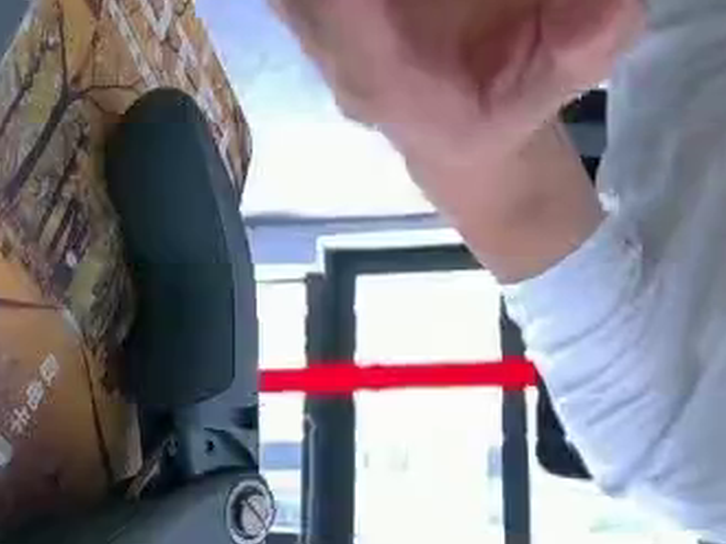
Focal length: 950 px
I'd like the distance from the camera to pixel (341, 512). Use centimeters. Roughly 363.4 cm.
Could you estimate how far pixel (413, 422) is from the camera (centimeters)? 374.8 cm or so.
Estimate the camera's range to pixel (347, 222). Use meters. Maybe 3.612 m.
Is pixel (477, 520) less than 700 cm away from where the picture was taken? yes
